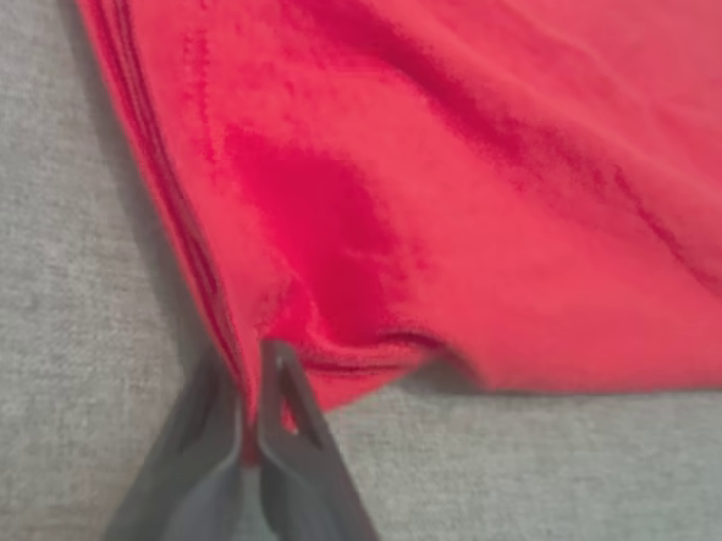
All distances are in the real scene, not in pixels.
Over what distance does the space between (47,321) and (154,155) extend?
3.7 centimetres

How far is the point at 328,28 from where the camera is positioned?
0.138 meters

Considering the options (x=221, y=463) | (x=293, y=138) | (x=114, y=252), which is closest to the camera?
(x=221, y=463)

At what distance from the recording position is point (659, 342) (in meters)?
0.150

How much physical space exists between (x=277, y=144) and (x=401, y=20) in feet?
0.152

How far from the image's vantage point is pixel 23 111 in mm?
100

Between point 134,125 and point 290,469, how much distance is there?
7.1 centimetres

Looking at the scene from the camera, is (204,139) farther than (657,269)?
No

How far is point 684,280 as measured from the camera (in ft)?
0.544

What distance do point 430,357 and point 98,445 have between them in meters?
0.064

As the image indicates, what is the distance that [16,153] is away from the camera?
0.096m

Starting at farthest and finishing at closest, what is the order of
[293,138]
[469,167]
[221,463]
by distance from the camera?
[469,167], [293,138], [221,463]

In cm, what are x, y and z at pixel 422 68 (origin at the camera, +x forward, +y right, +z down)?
(14.3, 1.3, -4.6)

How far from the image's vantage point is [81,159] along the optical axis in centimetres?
10.3

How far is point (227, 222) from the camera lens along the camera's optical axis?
107 mm

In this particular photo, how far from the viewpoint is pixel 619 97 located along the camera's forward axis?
17.8cm

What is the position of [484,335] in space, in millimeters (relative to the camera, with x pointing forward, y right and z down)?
(124, 24, 13)

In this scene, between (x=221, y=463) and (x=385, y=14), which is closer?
(x=221, y=463)

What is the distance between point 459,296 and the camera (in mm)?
124

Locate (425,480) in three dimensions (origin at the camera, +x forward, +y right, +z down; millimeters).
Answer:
(115, 12, 40)

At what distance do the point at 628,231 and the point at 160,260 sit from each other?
117 millimetres

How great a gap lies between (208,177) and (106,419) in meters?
0.048

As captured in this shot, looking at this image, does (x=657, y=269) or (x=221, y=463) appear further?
(x=657, y=269)
